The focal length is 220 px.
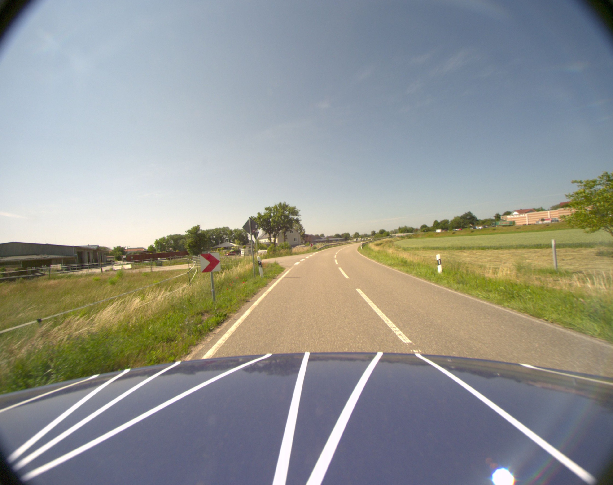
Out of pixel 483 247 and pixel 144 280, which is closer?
pixel 144 280

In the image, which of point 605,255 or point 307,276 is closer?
point 307,276

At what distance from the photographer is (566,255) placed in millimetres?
19187

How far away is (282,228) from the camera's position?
71.4 metres

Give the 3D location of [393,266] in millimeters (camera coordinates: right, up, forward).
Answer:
(5278, -1320, 13294)

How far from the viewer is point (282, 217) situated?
68230 millimetres

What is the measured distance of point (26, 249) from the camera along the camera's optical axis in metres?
44.3

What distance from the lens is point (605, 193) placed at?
16.1 m

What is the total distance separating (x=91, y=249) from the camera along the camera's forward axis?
59554 millimetres

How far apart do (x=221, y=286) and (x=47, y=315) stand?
7.19 metres

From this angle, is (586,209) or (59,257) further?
(59,257)

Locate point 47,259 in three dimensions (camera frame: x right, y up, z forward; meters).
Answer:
(-55.70, -3.11, 46.02)

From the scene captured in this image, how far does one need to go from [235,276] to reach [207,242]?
48018 mm

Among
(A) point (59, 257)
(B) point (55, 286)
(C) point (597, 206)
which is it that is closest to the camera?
(C) point (597, 206)

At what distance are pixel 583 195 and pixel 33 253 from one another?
3278 inches

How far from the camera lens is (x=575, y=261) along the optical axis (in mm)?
16103

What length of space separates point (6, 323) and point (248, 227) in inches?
381

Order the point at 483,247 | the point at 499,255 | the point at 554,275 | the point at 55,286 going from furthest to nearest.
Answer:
the point at 483,247, the point at 499,255, the point at 55,286, the point at 554,275

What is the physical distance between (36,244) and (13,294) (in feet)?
154

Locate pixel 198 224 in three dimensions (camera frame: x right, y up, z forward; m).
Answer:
(-27.22, 5.04, 53.51)

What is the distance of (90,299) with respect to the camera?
11850mm

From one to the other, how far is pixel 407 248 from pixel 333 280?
33761 mm

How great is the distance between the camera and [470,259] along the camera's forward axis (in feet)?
68.9
